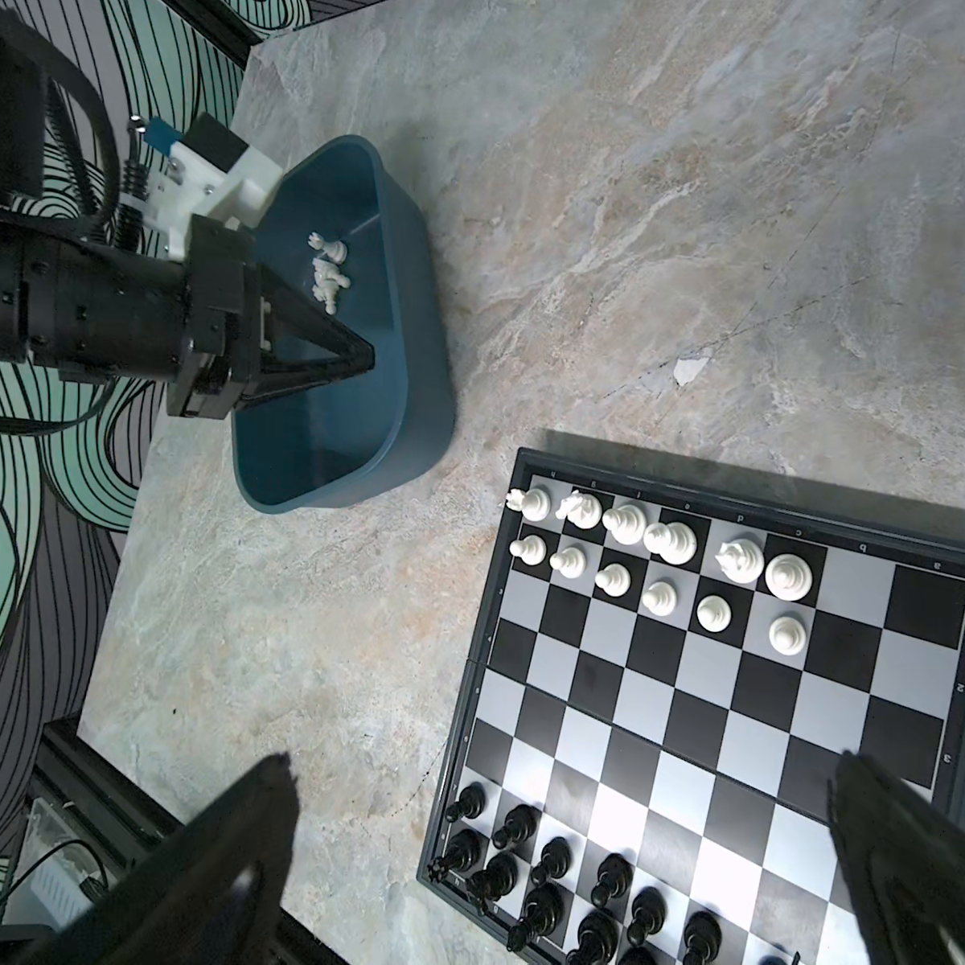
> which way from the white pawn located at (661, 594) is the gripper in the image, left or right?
Left.
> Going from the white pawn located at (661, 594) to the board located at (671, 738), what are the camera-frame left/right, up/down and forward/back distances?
0.004 meters right, 0.066 meters down, 0.005 meters back.
